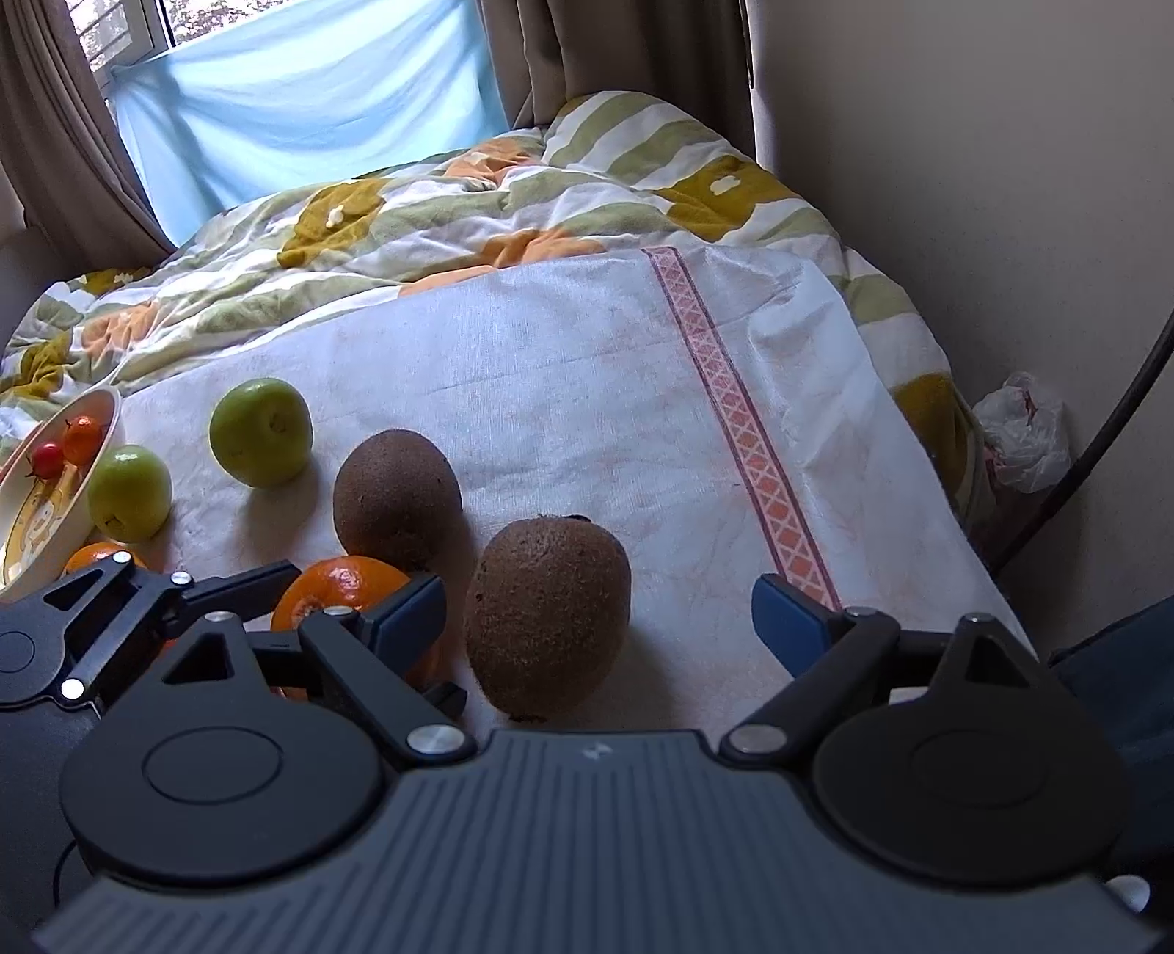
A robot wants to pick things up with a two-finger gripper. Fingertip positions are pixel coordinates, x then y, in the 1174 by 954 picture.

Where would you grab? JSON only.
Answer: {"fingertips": [[218, 492], [324, 401]]}

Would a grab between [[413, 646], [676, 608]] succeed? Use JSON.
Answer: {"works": false, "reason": "blocked"}

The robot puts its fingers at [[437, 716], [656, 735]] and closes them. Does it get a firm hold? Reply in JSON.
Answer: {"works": false, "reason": "slips"}

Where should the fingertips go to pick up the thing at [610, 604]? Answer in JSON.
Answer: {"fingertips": [[455, 621], [666, 645]]}

